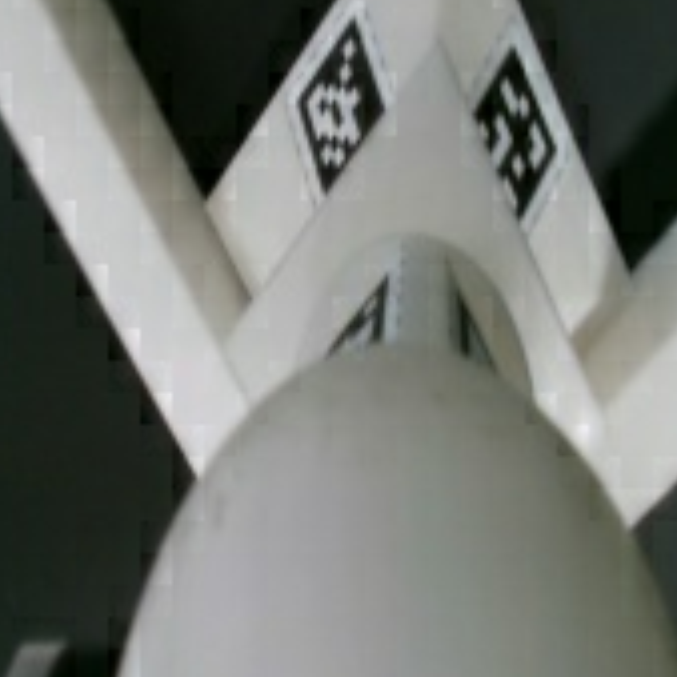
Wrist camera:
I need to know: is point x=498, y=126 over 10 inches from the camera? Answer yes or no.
no
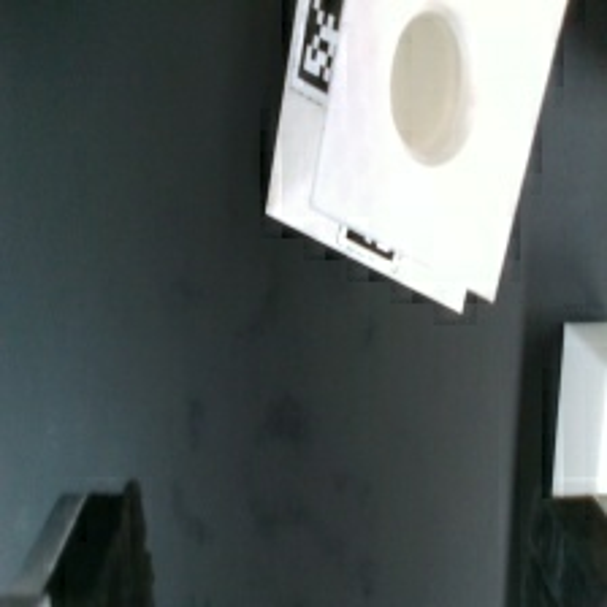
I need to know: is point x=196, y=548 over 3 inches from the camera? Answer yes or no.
yes
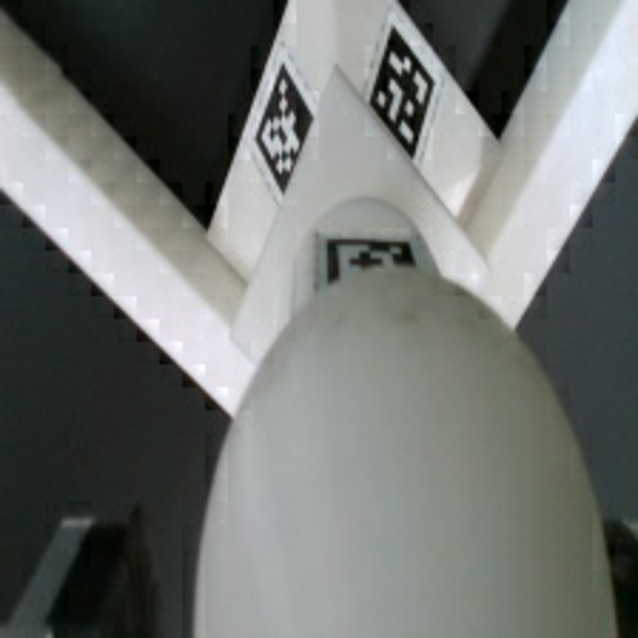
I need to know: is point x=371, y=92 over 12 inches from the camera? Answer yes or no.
no
